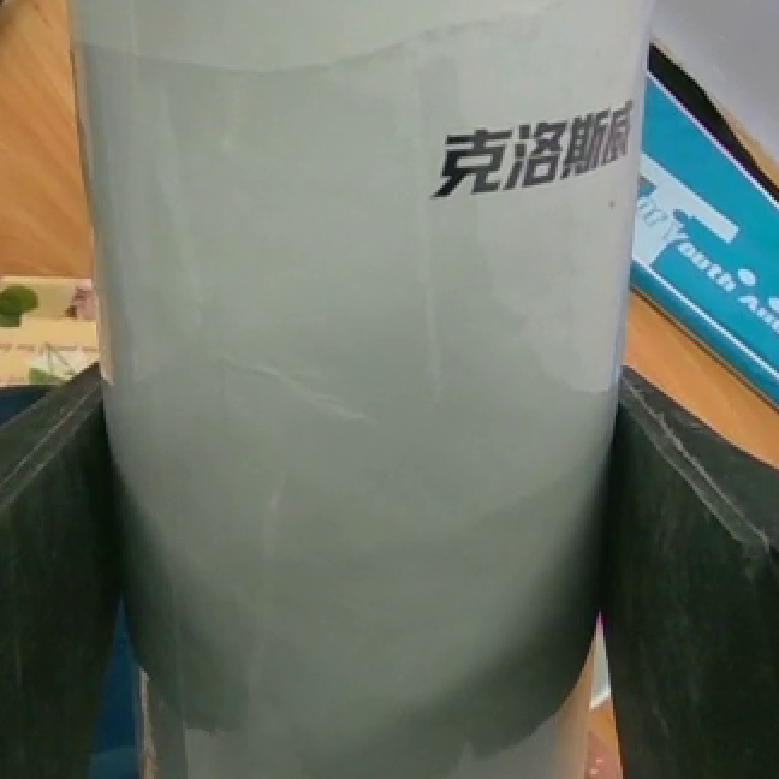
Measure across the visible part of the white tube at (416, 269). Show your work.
Physical span ≈ 5.3 cm
Edge pixels: (97, 269), (626, 269)
Span in the image = 626 - 97 = 529 px
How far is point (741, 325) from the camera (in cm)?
58.5
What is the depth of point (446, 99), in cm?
8.6
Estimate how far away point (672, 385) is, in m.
0.56
